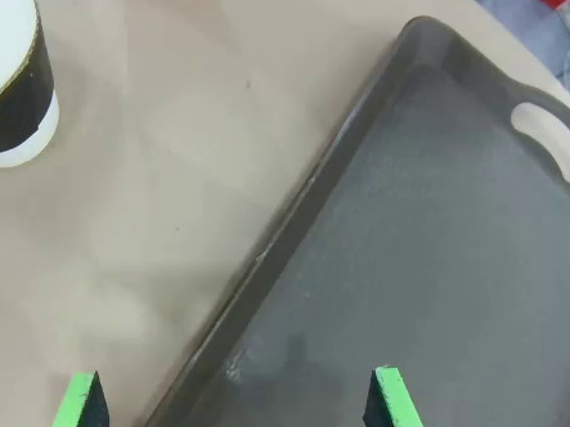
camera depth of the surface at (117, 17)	0.26 meters
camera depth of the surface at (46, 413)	0.21 meters
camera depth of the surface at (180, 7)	0.27 meters
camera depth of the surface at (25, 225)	0.22 meters
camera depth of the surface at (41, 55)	0.17 meters
